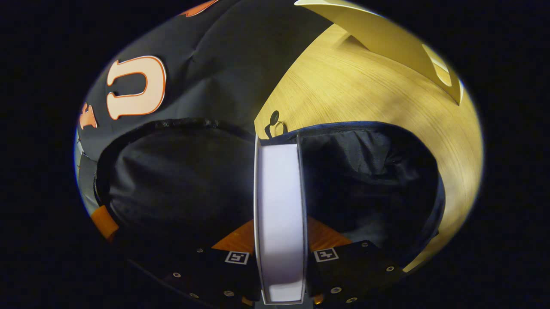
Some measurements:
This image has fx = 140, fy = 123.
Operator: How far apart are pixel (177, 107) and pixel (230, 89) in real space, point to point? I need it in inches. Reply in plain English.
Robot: 8.3 inches or so.
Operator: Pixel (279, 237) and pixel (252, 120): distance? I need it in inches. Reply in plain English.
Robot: About 23.8 inches, straight-line.
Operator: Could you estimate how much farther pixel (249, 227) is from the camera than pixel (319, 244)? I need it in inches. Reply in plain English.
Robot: 1.1 inches, approximately.
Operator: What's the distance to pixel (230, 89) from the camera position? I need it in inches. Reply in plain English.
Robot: About 16.3 inches.
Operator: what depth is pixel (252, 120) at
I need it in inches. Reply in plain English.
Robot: Approximately 24.1 inches.
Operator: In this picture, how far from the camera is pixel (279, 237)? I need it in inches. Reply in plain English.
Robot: It's 3.1 inches away.
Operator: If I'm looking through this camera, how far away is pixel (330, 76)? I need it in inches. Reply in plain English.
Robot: Estimated at 9.7 inches.
